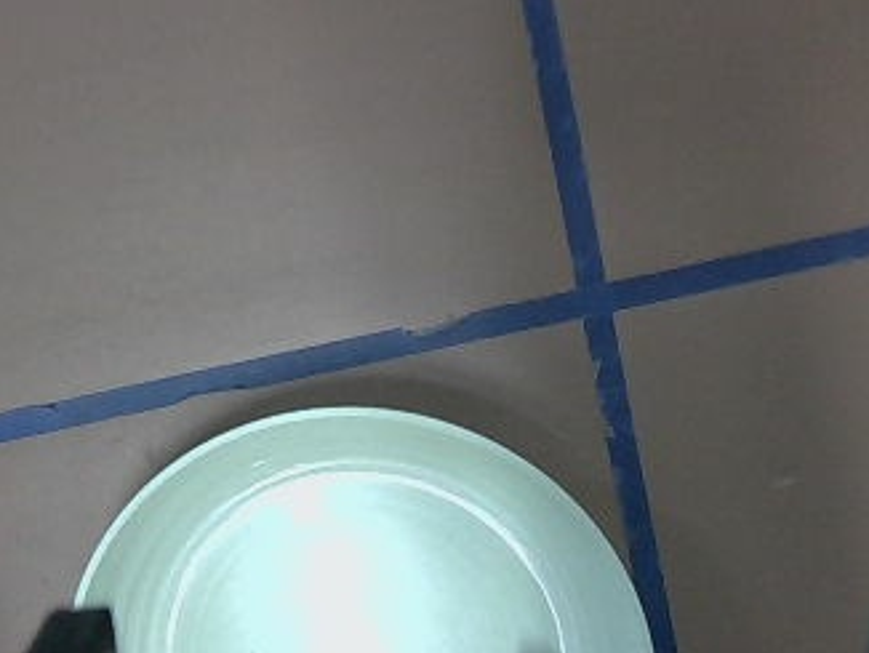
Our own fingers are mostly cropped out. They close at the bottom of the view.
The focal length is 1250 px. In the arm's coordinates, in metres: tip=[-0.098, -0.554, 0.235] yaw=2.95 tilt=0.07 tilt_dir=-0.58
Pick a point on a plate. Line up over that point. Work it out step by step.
Plate: at (374, 563)
Spot straight below the gripper: (503, 310)
Gap right in the image ≈ -0.043 m
Gap up in the image ≈ -0.086 m
Image right, in the arm's axes = (cos(yaw), sin(yaw)) = (cos(2.95), sin(2.95)) = (-0.982, 0.190)
Image up, in the arm's axes = (-sin(yaw), cos(yaw)) = (-0.190, -0.982)
Move = gap right * image right + gap up * image up = -0.043 * (-0.982, 0.190) + (-0.086) * (-0.190, -0.982) = (0.059, 0.076) m
Target = tip + move = (-0.098, -0.554) + (0.059, 0.076) = (-0.039, -0.478) m
Length of the move = sqrt(0.059^2 + 0.076^2) = 0.096 m
Lined up to begin with (within 0.02 m)? 0.096 >= 0.02, so no
